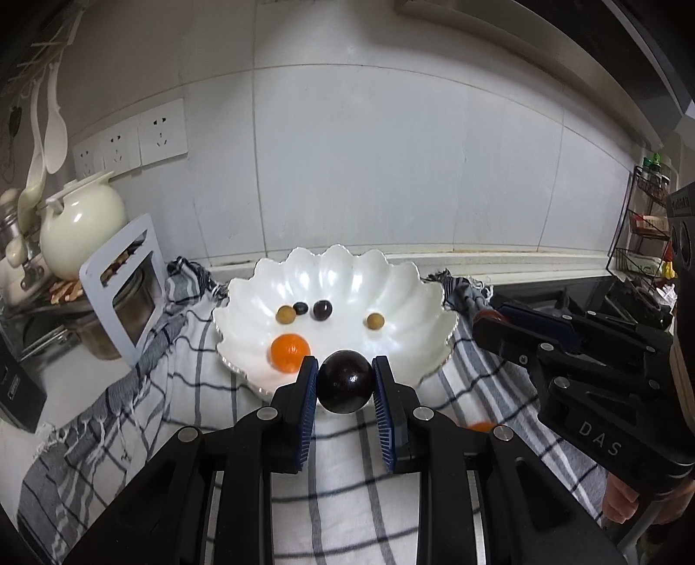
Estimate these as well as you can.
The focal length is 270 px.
Question: Of the spot at pixel <464, 369> and the spot at pixel <407, 418>, which sits deeper in the scene?
Answer: spot at pixel <464, 369>

Question: Of the spot at pixel <336, 260> and the spot at pixel <363, 84>, which sits deeper in the scene?
Answer: spot at pixel <336, 260>

Question: Of the spot at pixel <431, 278> and the spot at pixel <197, 328>, which sits deeper in the scene?
Answer: spot at pixel <431, 278>

